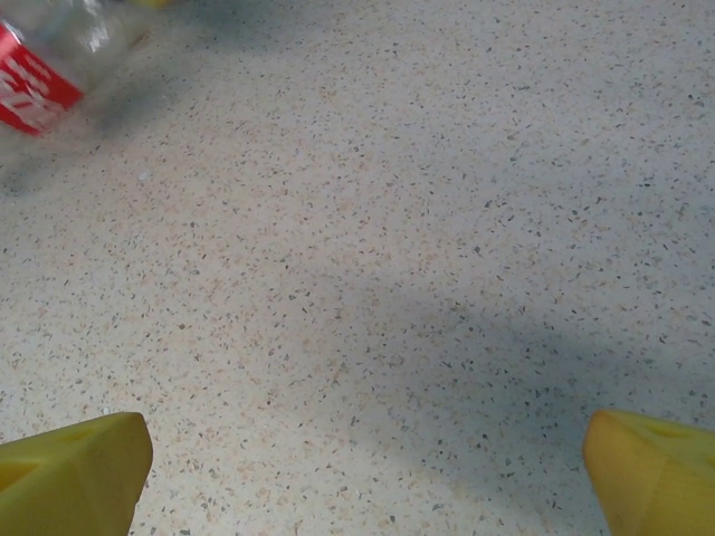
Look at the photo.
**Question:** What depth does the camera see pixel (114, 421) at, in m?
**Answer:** 0.083

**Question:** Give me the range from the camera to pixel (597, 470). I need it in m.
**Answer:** 0.090

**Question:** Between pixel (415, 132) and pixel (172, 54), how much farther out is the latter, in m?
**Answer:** 0.099

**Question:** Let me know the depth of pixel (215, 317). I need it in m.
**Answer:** 0.264

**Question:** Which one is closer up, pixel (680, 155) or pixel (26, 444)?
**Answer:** pixel (26, 444)

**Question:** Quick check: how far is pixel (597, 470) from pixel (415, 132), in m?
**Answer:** 0.247

